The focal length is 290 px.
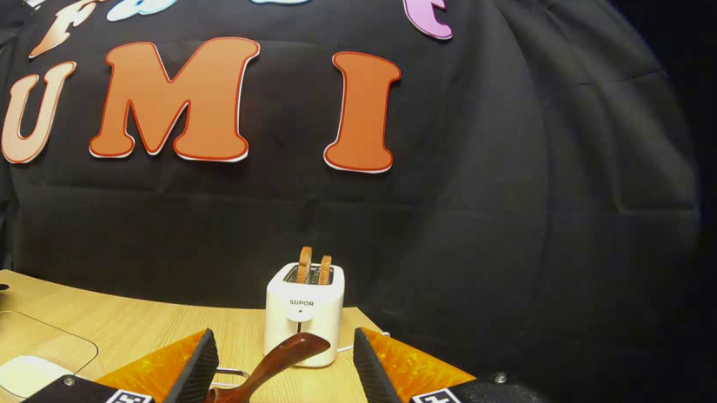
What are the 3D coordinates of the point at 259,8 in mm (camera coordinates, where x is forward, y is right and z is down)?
(485, -191, -533)

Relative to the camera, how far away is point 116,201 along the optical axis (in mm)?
420

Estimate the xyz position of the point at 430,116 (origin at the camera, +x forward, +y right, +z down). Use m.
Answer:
(0.675, 0.196, -0.242)

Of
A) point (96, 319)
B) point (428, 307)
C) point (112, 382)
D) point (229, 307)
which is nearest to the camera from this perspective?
point (112, 382)

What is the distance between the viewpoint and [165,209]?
1.542 ft

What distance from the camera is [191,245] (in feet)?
1.65

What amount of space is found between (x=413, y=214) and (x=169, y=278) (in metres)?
0.60

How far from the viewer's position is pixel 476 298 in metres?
0.59

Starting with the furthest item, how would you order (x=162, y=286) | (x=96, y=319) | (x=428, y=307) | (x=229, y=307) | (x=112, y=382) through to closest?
1. (x=428, y=307)
2. (x=229, y=307)
3. (x=162, y=286)
4. (x=96, y=319)
5. (x=112, y=382)

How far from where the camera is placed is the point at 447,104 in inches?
27.32

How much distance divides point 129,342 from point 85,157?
18.03 inches

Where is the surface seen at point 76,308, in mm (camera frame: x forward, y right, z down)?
(332, -611, 282)

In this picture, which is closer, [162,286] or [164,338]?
[164,338]

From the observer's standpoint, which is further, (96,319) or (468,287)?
(468,287)

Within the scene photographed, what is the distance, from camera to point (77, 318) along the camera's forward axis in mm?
303

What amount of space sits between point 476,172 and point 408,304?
40.3 cm

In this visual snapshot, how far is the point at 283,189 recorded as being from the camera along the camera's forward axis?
0.56 metres

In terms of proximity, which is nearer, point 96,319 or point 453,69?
point 96,319

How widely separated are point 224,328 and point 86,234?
41.2 cm

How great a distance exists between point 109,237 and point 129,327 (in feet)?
0.78

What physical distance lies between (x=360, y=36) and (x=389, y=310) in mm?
784

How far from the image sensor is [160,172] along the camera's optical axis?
0.45 m

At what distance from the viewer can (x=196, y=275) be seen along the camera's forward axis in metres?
0.52
